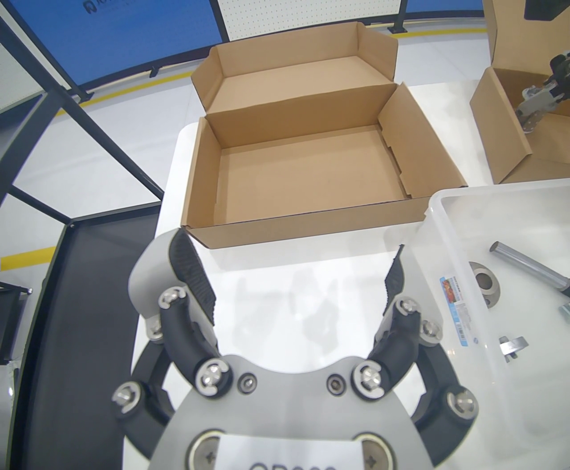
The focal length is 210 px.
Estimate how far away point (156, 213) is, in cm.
55.6
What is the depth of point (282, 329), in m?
0.246
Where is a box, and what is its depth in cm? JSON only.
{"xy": [309, 141], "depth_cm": 36.9}
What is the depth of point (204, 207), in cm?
29.3
